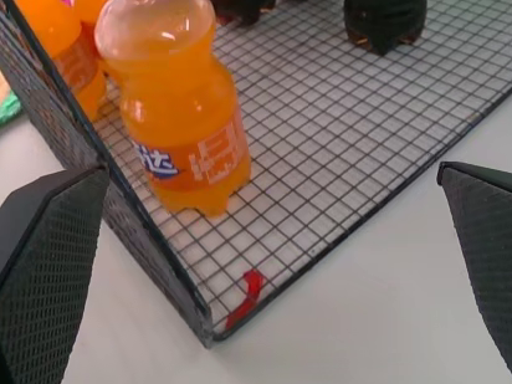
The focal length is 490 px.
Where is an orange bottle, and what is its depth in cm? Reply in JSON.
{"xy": [155, 29], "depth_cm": 23.1}
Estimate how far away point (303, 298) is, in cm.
24.3
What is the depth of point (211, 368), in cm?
22.6
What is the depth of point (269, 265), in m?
0.260
